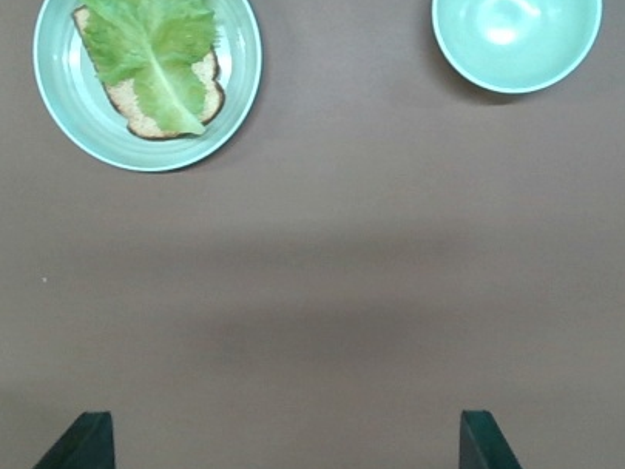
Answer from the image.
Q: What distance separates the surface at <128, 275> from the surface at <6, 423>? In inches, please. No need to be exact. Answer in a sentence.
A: The distance from the surface at <128, 275> to the surface at <6, 423> is 8 inches.
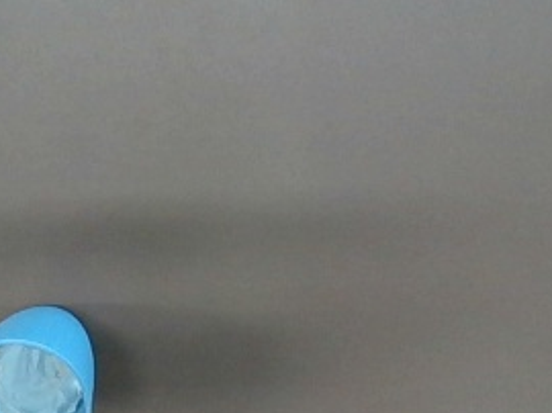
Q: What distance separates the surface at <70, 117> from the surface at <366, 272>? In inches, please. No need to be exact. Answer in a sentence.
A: The distance from the surface at <70, 117> to the surface at <366, 272> is 8 inches.
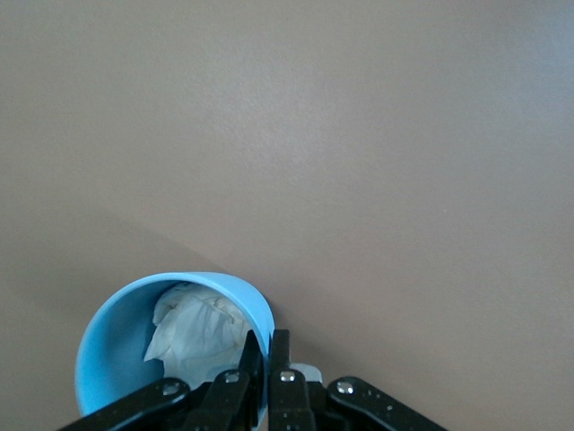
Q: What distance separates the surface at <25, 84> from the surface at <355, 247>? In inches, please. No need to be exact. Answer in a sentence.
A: The distance from the surface at <25, 84> to the surface at <355, 247> is 10 inches.
